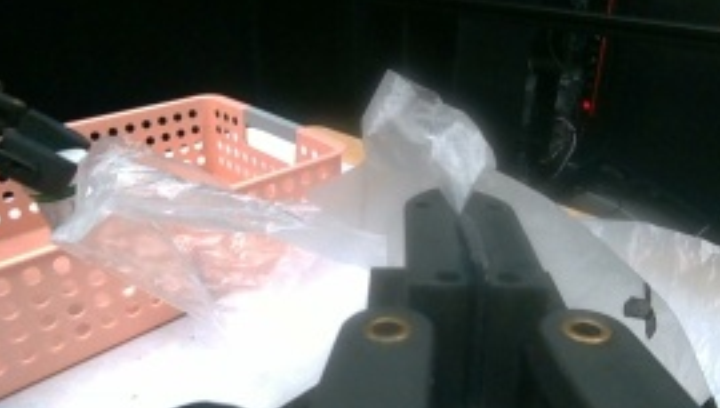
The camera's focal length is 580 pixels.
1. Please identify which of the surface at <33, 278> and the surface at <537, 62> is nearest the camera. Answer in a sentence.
Between the surface at <33, 278> and the surface at <537, 62>, the one closer to the camera is the surface at <33, 278>.
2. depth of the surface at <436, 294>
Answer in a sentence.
The distance from the camera to the surface at <436, 294> is 0.08 m.
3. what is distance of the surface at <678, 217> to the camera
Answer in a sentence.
The range from the camera to the surface at <678, 217> is 1.74 m.
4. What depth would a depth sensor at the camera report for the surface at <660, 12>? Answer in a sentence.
The estimated depth of the surface at <660, 12> from the camera is 1.86 m.
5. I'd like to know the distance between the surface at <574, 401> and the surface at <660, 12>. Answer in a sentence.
A string stretched from the surface at <574, 401> to the surface at <660, 12> would measure 2.15 m.
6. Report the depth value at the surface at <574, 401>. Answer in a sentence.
Looking through the camera, the surface at <574, 401> is about 0.06 m away.
